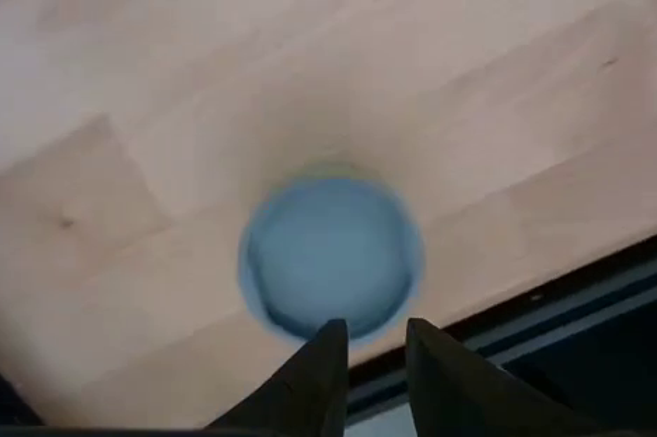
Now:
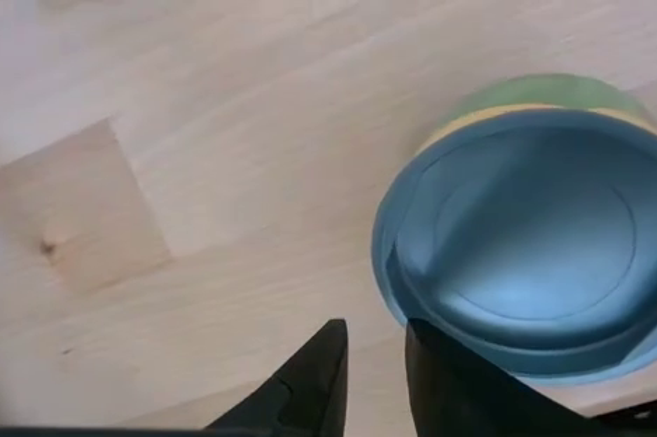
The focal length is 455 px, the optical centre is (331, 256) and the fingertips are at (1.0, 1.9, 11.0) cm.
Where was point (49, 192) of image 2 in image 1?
[62, 179]
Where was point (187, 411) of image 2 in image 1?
[189, 343]
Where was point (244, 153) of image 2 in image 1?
[206, 139]
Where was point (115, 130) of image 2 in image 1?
[112, 124]
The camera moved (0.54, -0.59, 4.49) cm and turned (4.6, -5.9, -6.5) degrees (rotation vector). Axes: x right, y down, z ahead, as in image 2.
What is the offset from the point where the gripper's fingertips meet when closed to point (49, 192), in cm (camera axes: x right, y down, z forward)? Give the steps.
Same point in image 1: (62, 179)
Lens distortion: small
Corrected for the turn = (62, 179) rotated by (-4.6, 5.9, 6.5) degrees = (132, 194)
Shift in x = 132 - 49 = 83 px
Pixels from centre = 132 - 331 = -199 px
Depth = (focal length * move right - pixels from centre * move ahead) / shift = (455 * 0.54 - (-199) * 4.49) / 83 = (245.7 - (-893.51)) / 83 = 1139.21 / 83 = 13.7 cm
Right of the camera = (x - centre x) * depth / focal length = (49 - 331) * 13.7 / 455 = -8.5 cm
Down from the camera = (y - centre y) * depth / focal length = (192 - 256) * 13.7 / 455 = -1.9 cm
From the fingertips = (right, down, depth) - fingertips = (-8.5, -1.9, 13.7) - (1.0, 1.9, 11.0) = (-9.5, -3.8, 2.7) cm
Between the fingers? no
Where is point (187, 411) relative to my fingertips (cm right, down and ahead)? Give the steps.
Same point in image 1: (189, 343)
Lens distortion: small
Corrected for the turn = (189, 343) rotated by (-4.6, 5.9, 6.5) degrees = (226, 365)
Shift in y = 365 - 411 = -46 px
Pixels from centre = 365 - 256 = 109 px
Depth = (focal length * move down - pixels from centre * move ahead) / shift = (455 * (-0.59) - 109 * 4.49) / (-46) = (-268.45 - 489.41) / (-46) = -757.86 / (-46) = 16.5 cm
Right of the camera = (x - centre x) * depth / focal length = (187 - 331) * 16.5 / 455 = -5.2 cm
Down from the camera = (y - centre y) * depth / focal length = (411 - 256) * 16.5 / 455 = 5.6 cm
From the fingertips = (right, down, depth) - fingertips = (-5.2, 5.6, 16.5) - (1.0, 1.9, 11.0) = (-6.2, 3.7, 5.5) cm
Between the fingers? no
